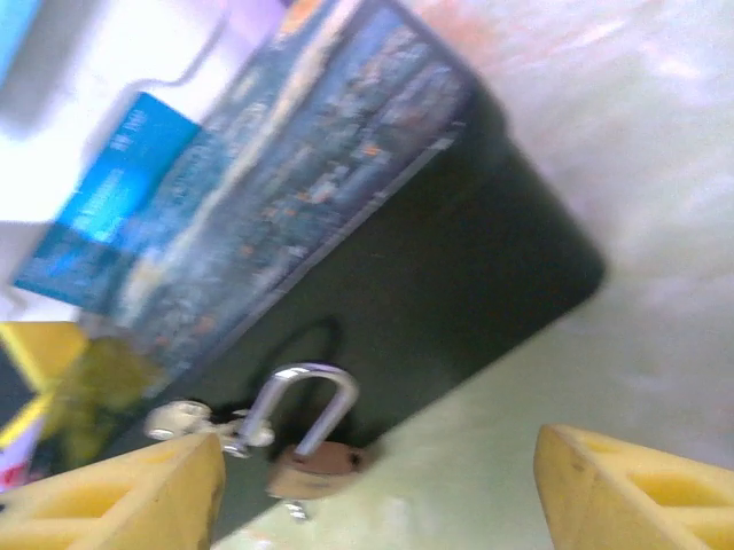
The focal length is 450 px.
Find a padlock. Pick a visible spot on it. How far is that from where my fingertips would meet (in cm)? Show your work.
Where the fingertips would meet: at (378, 450), depth ~ 9.3 cm
Padlock: at (314, 476), depth ~ 15.1 cm
Forward = object depth - fingertip depth = 15.1 - 9.3 = 5.8 cm
Right of the fingertips ~ -2.1 cm
Down from the fingertips ~ 3.2 cm
Straight-line distance = sqrt(forward**2 + right**2 + down**2) = sqrt(5.8**2 + (-2.1)**2 + 3.2**2) = 6.9 cm
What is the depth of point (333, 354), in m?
0.127
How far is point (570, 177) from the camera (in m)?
0.167
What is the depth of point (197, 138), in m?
0.236
